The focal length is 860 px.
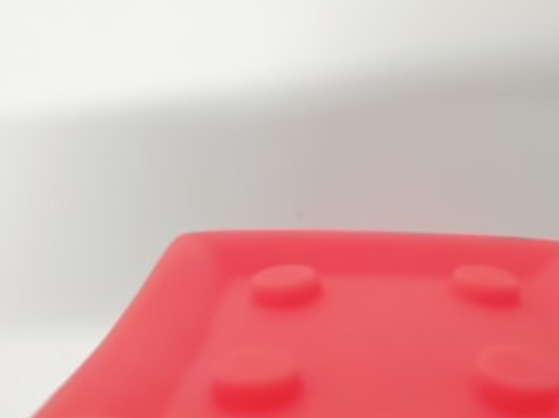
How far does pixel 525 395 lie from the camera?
0.068 metres

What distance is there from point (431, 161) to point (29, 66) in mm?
73

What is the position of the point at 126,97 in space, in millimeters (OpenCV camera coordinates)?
(-27, -20, 160)

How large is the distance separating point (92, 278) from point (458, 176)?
0.237ft

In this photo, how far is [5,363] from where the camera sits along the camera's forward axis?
0.578 feet

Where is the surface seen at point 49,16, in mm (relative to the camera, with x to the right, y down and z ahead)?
(-39, -34, 158)

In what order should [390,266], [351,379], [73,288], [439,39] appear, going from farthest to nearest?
[73,288], [439,39], [390,266], [351,379]

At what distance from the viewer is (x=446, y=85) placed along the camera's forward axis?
152 mm

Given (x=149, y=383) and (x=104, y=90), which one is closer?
(x=149, y=383)

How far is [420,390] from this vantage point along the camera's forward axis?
72mm

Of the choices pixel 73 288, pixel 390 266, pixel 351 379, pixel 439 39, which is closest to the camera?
pixel 351 379

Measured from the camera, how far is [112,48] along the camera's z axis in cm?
15.8

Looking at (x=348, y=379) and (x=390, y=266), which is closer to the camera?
(x=348, y=379)

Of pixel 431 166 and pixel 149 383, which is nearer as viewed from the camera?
pixel 149 383

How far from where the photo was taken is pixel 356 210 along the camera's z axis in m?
0.160

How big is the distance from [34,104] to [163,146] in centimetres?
2.4

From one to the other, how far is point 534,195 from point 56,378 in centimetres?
10.0

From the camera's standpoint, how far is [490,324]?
84 millimetres

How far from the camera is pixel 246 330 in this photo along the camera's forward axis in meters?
0.084

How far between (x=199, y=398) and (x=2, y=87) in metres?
0.106

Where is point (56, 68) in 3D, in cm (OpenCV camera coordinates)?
(-3.9, -2.5, 16.0)

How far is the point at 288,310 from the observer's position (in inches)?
3.46

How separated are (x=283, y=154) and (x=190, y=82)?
2.1 centimetres
